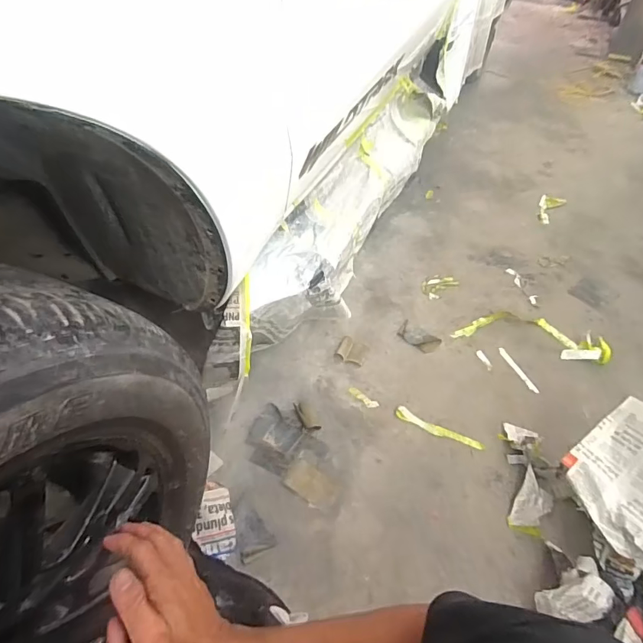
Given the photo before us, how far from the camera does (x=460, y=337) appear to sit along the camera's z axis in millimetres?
1282

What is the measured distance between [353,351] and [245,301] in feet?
1.454

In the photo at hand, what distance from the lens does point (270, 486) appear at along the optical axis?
93.7cm

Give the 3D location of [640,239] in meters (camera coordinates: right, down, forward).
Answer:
(1.195, -0.307, 1.690)

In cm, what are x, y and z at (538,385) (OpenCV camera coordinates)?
(56.6, 16.6, 117.9)

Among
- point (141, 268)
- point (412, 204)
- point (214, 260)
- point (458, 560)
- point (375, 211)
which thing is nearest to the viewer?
point (214, 260)

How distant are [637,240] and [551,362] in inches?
33.32

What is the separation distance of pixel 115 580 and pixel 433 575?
641 millimetres

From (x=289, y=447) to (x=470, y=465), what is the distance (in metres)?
0.406

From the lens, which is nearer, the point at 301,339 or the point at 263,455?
the point at 263,455

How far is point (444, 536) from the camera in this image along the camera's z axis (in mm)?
878

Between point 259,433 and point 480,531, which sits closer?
point 480,531

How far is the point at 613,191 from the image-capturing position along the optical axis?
1818 millimetres

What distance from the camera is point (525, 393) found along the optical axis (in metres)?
1.165

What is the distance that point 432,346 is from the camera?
1246 mm

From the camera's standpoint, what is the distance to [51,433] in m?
0.381

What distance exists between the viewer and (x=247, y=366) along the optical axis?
0.902 metres

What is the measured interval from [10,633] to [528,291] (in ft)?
4.765

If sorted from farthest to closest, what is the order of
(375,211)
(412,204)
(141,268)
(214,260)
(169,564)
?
(412,204) → (375,211) → (141,268) → (214,260) → (169,564)

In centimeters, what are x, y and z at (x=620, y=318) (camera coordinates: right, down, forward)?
(91.9, -1.0, 138.8)

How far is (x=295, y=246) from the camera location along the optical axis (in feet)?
3.128

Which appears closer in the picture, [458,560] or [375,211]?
[458,560]

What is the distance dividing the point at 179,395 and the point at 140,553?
188mm
